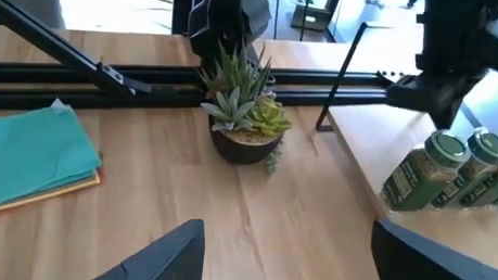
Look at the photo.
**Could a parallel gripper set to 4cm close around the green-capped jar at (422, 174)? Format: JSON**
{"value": false}

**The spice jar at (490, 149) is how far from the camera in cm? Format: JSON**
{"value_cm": 37.4}

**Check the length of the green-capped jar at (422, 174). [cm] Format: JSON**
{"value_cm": 11.0}

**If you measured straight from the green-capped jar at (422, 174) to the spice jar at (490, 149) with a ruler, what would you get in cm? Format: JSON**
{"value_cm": 7.5}

